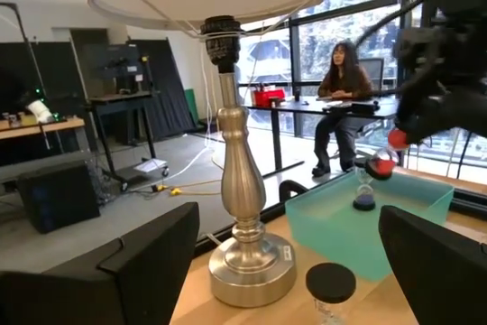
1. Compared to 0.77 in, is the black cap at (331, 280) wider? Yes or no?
Yes.
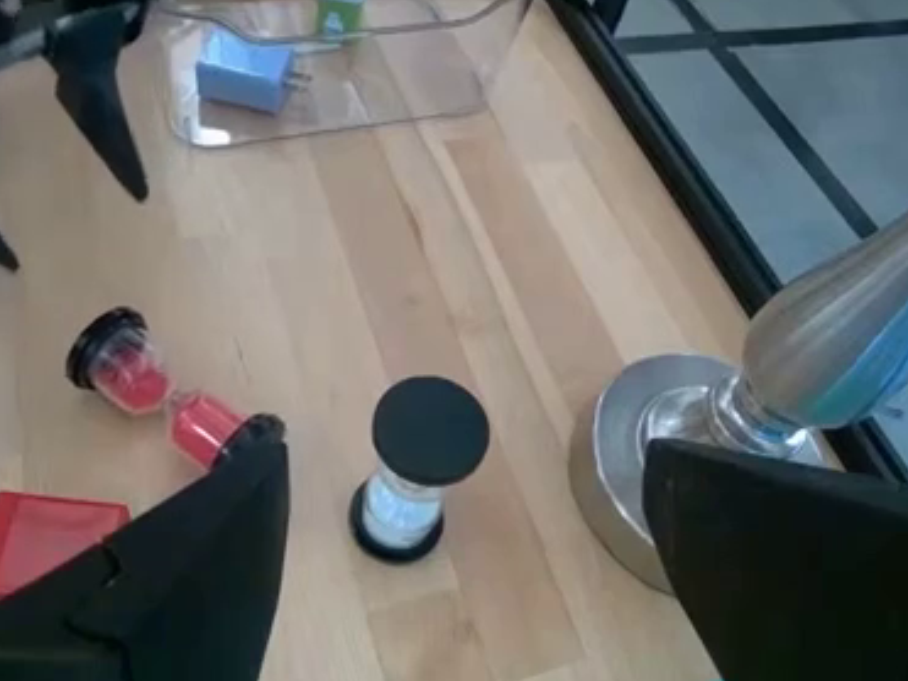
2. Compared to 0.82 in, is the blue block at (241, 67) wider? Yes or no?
Yes.
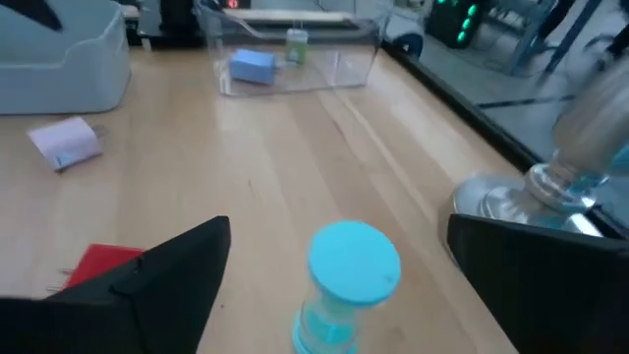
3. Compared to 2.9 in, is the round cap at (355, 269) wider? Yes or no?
No.
